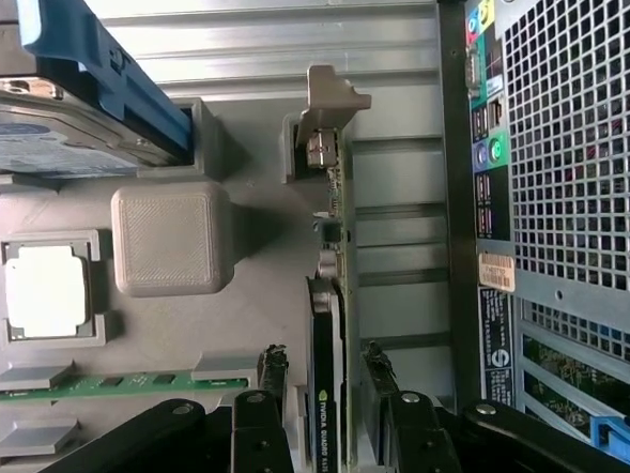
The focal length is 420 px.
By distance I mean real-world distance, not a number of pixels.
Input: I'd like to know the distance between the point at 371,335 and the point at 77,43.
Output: 213 mm.
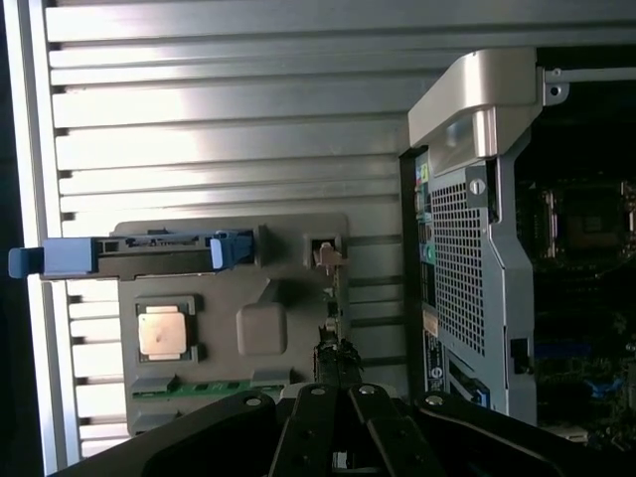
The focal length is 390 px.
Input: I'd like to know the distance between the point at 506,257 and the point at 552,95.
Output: 92 mm.
